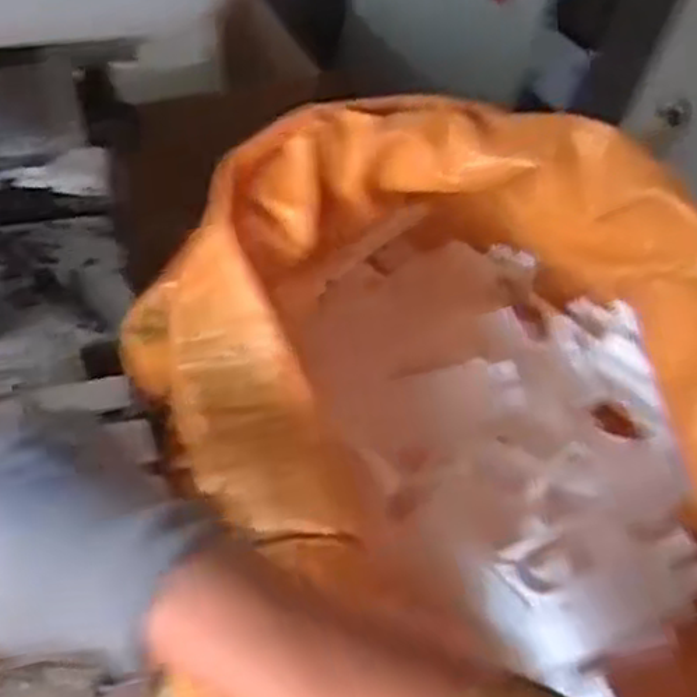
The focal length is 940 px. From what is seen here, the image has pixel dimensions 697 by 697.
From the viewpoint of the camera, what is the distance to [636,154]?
468mm

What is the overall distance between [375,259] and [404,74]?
975mm

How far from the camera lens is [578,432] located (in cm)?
59.2

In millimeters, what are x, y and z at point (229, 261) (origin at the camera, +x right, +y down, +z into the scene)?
(-60, -43, 461)

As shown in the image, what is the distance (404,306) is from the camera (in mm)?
675

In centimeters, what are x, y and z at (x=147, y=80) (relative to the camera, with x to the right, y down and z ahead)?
(-25.8, -34.2, 117.5)

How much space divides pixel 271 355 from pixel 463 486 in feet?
0.538

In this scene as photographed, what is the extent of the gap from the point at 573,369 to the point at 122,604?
377 millimetres

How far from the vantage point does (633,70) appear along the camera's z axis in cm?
118.2

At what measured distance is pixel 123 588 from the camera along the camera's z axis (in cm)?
29.3

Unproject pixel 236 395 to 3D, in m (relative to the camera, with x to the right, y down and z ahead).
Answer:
(-0.055, 0.023, 0.451)

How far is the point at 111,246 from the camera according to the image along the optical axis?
63.4 centimetres

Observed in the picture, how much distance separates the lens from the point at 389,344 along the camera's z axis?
675 mm

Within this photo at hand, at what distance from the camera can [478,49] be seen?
1411 mm

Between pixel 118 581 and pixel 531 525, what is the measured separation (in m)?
0.304

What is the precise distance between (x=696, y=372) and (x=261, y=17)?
1.031m

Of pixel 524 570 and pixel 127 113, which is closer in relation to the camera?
pixel 524 570

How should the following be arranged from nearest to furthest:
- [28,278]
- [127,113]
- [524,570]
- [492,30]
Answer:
[524,570]
[28,278]
[127,113]
[492,30]

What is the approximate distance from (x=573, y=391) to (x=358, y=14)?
3.737 feet

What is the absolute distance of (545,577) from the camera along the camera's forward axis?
51.5 centimetres

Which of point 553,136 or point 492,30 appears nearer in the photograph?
point 553,136

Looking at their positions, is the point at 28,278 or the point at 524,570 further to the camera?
the point at 28,278

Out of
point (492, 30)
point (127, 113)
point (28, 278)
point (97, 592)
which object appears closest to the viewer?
point (97, 592)
